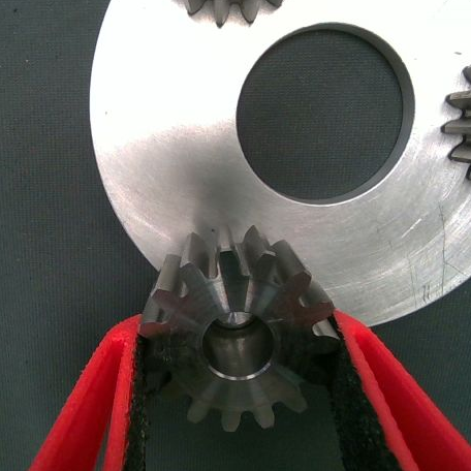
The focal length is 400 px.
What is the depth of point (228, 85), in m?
0.114
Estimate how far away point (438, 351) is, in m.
0.139
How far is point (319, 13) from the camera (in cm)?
10.8
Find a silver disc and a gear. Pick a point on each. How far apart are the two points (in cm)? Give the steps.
Silver disc: pixel (388, 246), depth ≈ 12.4 cm
Gear: pixel (208, 317), depth ≈ 8.0 cm
Gap across the image ≈ 5.9 cm
Depth gap = 12.4 − 8.0 = 4.4 cm
Distance = √(gap across the image² + depth gap²) = √(5.9² + 4.4²) = 7.4 cm
